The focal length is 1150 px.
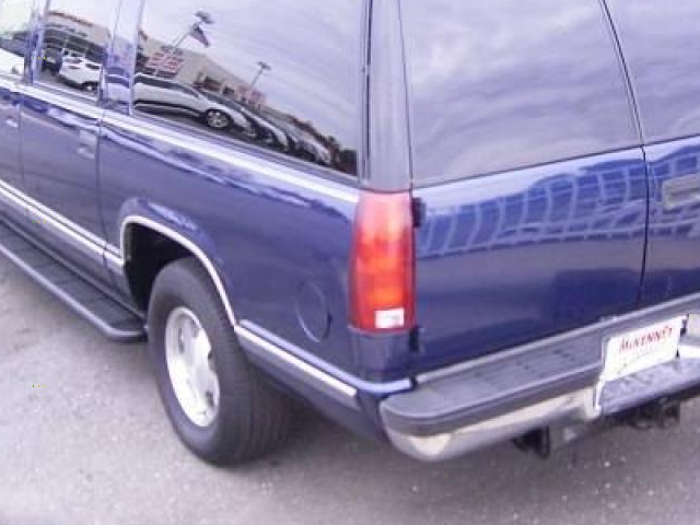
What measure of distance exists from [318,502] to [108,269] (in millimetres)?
1371

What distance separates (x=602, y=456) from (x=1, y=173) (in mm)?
3387

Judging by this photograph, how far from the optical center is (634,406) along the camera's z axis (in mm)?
3640

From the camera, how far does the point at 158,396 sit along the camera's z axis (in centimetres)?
507

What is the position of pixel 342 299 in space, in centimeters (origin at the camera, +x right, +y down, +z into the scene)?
(-2, 11, 334)

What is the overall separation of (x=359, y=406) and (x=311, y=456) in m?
1.15

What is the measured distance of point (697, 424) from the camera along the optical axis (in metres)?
4.64

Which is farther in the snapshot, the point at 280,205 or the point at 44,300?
the point at 44,300

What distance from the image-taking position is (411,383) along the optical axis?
3367 mm

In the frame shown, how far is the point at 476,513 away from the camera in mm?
4046

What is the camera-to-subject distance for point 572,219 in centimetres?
351

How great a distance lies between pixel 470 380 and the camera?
3.40 meters

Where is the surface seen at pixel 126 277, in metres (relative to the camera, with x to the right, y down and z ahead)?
(-0.90, 0.06, 4.65)

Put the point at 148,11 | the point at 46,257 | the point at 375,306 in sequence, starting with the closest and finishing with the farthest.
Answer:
the point at 375,306 → the point at 148,11 → the point at 46,257

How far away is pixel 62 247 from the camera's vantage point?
17.5ft

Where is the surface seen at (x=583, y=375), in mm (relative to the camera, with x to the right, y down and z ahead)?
(707, 343, 3464)

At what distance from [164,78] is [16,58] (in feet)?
5.67

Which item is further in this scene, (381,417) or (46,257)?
(46,257)

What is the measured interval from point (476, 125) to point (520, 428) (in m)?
0.91

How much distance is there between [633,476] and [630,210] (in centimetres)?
116

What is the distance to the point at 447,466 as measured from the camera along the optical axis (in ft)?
14.4

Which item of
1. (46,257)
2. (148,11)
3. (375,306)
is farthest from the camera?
(46,257)

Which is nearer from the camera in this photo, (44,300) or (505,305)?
(505,305)
